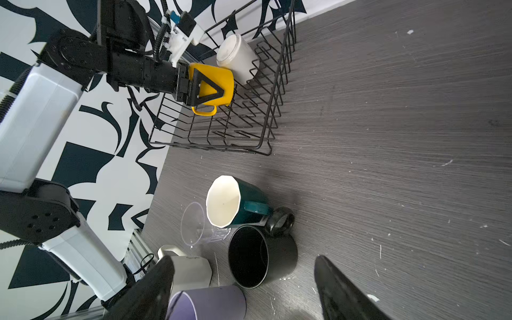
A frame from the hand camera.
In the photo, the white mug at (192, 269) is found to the left of the gripper.
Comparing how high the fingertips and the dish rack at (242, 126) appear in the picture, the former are lower.
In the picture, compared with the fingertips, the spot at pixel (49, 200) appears higher.
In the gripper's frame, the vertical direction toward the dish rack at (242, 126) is down.
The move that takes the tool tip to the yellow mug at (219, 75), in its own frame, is 63 mm to the left, 70 mm up and 371 mm forward.
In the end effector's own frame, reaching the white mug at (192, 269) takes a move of 116 mm to the left, 274 mm down and 182 mm forward.
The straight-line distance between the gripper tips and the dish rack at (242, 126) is 421 mm.
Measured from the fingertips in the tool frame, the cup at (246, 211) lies 3 mm to the left, 116 mm down and 170 mm forward.
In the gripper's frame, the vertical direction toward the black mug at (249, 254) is down.
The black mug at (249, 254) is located 252 mm from the end effector's fingertips.
